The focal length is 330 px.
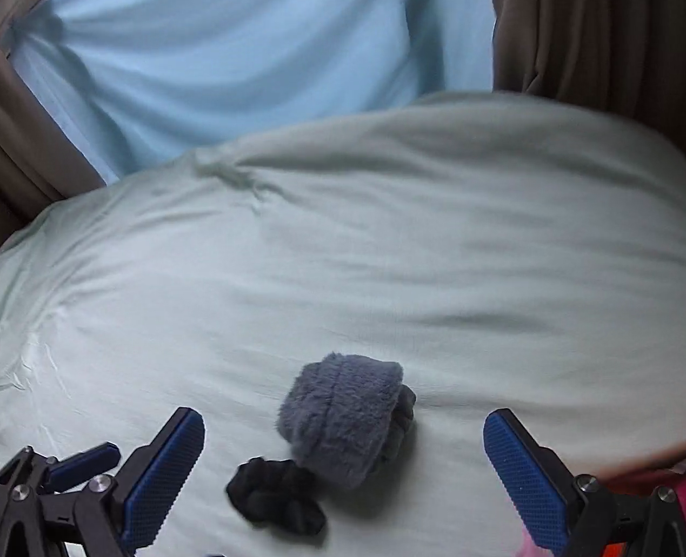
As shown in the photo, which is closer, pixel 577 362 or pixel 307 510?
pixel 307 510

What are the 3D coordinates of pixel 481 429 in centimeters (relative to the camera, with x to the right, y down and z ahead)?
(10.4, 10.9, 21.2)

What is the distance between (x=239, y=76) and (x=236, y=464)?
2.646 feet

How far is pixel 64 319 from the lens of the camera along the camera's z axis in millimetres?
408

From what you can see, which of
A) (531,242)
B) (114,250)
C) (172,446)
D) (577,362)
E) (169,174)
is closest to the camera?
(172,446)

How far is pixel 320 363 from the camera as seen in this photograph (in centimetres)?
19.6

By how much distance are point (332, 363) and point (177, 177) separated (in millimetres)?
530

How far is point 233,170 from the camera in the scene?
471 mm

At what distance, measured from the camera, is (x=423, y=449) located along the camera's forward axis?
0.702ft

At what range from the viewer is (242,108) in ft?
2.458

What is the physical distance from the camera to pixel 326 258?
34.6 cm

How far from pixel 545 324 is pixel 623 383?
0.092 m

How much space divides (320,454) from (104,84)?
1066 mm

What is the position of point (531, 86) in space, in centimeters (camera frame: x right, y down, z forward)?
(31.9, -34.3, 43.2)

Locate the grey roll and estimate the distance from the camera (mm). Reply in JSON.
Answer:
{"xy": [346, 419], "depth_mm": 173}

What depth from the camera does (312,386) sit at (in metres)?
0.183

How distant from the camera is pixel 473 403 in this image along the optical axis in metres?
0.225

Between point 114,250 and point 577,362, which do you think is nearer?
point 577,362
